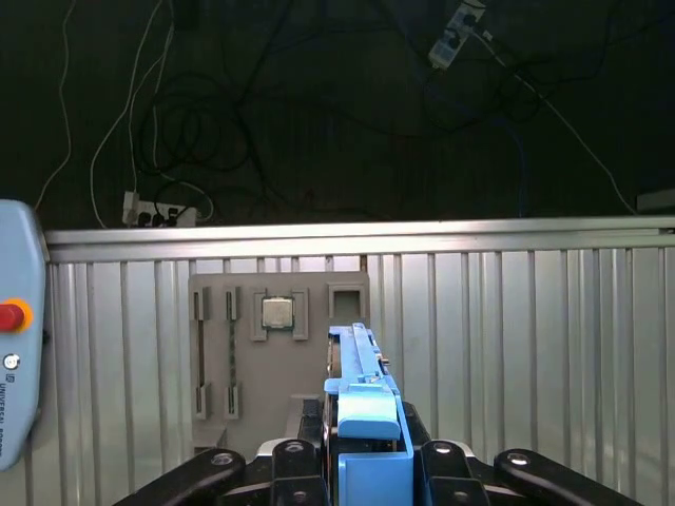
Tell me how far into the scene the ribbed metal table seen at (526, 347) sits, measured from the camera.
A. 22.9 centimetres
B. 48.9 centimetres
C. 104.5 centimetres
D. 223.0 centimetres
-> B
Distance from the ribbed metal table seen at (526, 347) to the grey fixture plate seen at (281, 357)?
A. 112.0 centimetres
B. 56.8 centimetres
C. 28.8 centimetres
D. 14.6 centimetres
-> C
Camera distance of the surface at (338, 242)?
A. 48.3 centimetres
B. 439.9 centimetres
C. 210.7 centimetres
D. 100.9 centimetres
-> A
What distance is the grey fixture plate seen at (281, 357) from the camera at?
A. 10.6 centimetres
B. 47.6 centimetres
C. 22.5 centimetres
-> B
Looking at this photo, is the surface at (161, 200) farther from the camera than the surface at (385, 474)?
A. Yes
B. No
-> A
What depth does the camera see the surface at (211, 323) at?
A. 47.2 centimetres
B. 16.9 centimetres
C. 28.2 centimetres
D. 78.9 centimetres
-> A
